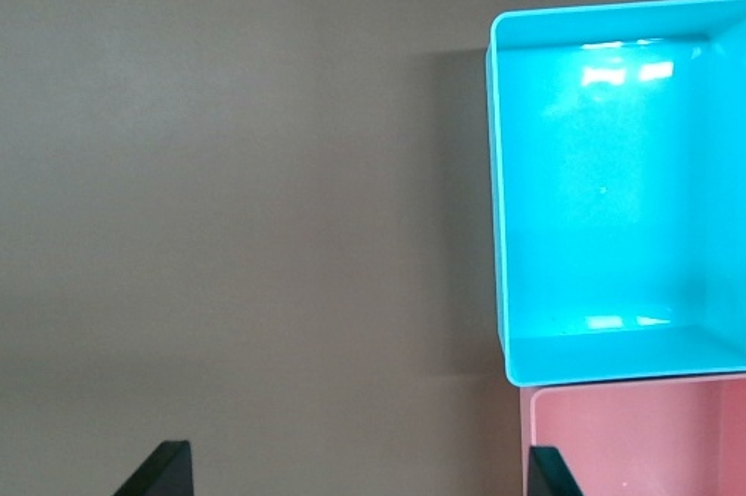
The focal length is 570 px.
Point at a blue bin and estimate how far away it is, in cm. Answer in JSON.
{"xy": [637, 114], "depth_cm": 56.8}
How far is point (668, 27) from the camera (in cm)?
52.2
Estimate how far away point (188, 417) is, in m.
0.62
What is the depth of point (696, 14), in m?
0.49
